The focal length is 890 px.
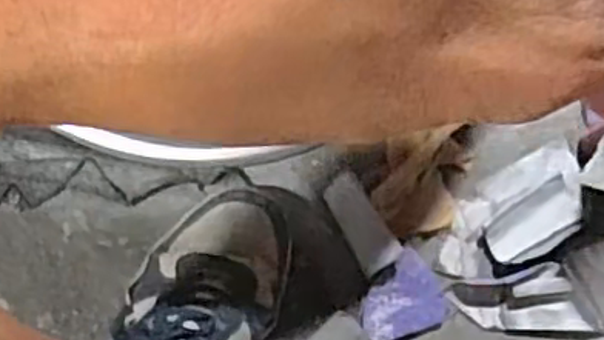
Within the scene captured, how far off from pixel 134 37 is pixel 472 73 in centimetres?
4.4

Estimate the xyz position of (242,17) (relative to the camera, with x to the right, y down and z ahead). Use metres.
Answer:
(-0.007, -0.017, 0.101)

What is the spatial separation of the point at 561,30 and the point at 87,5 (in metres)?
0.059

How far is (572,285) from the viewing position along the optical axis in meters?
0.681

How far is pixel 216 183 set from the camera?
67.1 centimetres

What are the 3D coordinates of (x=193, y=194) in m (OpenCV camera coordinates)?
(-0.083, 0.019, 0.673)

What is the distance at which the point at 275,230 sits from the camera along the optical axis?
628 millimetres

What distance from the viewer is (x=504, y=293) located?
2.253ft

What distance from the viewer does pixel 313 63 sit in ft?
0.351

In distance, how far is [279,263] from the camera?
631 millimetres

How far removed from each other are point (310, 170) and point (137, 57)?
1.956ft

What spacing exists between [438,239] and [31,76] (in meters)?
0.594

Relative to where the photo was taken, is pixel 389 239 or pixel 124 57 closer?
pixel 124 57

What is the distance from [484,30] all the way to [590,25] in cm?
1.5

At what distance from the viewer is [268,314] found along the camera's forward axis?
625 mm

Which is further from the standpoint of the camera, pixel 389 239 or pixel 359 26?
pixel 389 239

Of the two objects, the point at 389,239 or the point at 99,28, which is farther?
the point at 389,239

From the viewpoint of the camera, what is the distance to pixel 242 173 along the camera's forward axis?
68.2 cm

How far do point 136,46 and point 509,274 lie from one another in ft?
2.014

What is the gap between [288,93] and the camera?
0.361 feet

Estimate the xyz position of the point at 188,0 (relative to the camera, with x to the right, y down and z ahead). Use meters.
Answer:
(-0.013, -0.019, 0.101)
